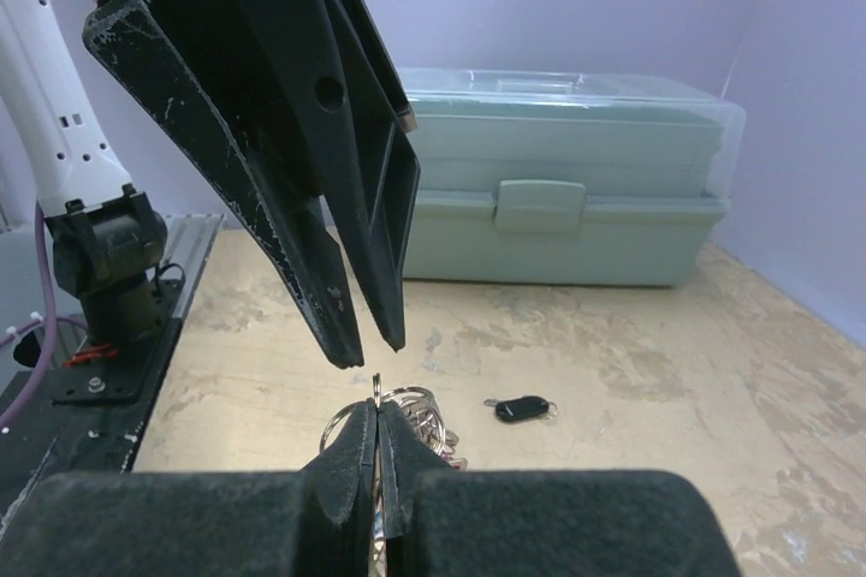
Compared with the fingertips, the small black key fob sits off to the side by 5.0 inches right.
To be level with the small black key fob, the gripper must still advance 6.1 inches.
